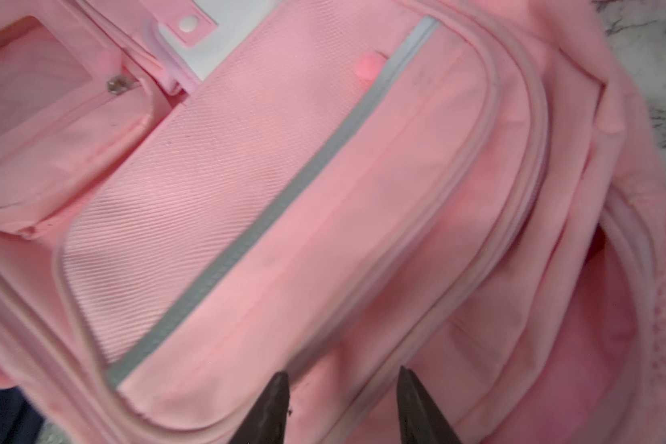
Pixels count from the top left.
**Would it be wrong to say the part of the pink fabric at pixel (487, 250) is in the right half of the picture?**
no

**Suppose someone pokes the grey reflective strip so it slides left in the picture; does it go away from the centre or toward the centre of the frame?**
away from the centre

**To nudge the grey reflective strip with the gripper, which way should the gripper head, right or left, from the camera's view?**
left

